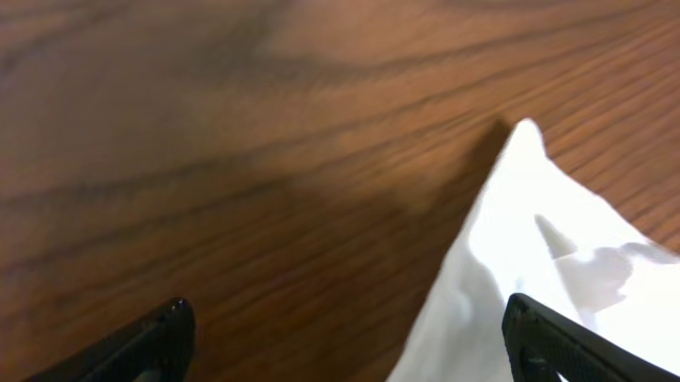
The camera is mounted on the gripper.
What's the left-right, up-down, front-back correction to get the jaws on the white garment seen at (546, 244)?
0.074m right / 0.001m up / 0.031m forward
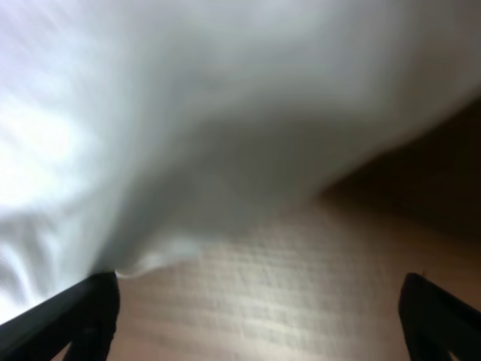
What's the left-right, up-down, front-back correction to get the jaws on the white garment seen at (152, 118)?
0.044m left / 0.038m up / 0.058m forward
